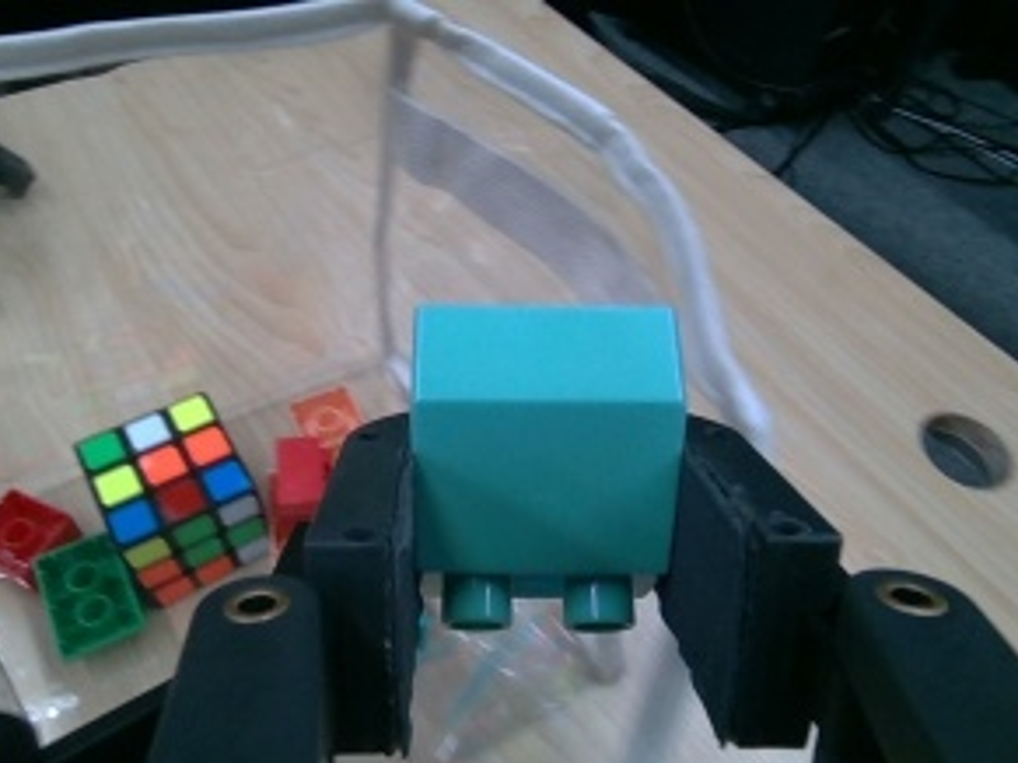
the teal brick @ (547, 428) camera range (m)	0.092
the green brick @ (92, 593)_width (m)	0.034
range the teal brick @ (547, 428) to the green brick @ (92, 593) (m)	0.271
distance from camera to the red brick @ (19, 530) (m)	0.317
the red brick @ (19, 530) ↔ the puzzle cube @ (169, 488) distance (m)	0.081
